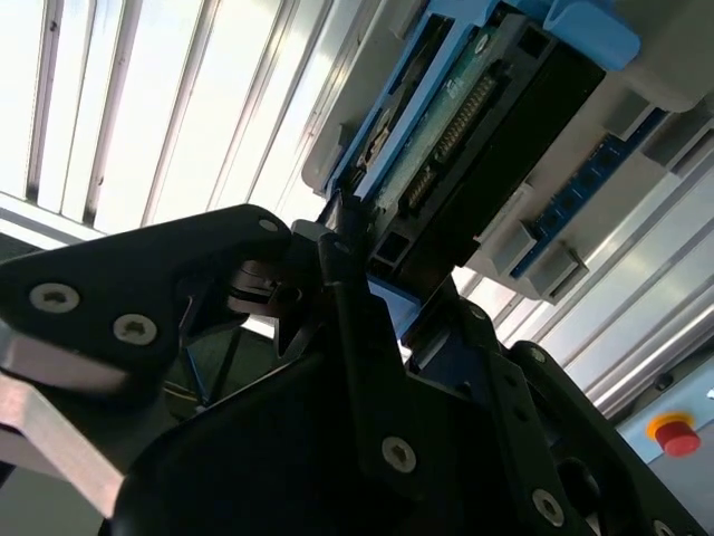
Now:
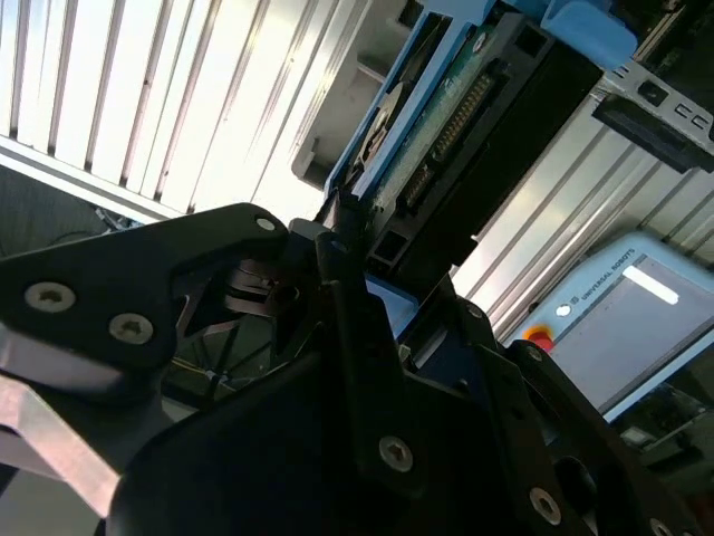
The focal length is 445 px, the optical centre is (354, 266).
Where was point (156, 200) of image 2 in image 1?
[88, 223]
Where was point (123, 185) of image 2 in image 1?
[33, 201]
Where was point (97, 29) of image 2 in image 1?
out of view
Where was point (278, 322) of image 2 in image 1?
on the gripper
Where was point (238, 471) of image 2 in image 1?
on the gripper
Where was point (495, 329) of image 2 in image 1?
hidden
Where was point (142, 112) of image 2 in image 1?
[50, 79]
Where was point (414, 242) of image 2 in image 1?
moved
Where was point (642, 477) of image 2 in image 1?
on the gripper
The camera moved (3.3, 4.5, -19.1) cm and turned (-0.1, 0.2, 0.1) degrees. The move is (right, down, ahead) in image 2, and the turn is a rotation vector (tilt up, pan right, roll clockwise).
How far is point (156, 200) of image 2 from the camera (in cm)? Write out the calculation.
Same point in image 1: (88, 223)
Lens distortion: small
Corrected for the turn = (88, 223) rotated by (0.1, -0.2, -0.1) degrees = (86, 223)
Parallax in x = 86 - 156 = -70 px
Pixels from centre = 86 - 354 = -268 px
Depth = (focal length · move right - pixels from centre · move ahead) / parallax = (445 · 3.3 - (-268) · (-19.1)) / (-70) = (1468.5 - 5118.8) / (-70) = -3650.3 / (-70) = 52.1 cm
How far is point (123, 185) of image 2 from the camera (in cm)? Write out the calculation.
Same point in image 1: (33, 201)
Lens distortion: small
Corrected for the turn = (33, 201) rotated by (0.1, -0.2, -0.1) degrees = (30, 201)
Parallax in x = 30 - 123 = -93 px
Pixels from centre = 30 - 354 = -324 px
Depth = (focal length · move right - pixels from centre · move ahead) / parallax = (445 · 3.3 - (-324) · (-19.1)) / (-93) = (1468.5 - 6188.4) / (-93) = -4719.9 / (-93) = 50.8 cm
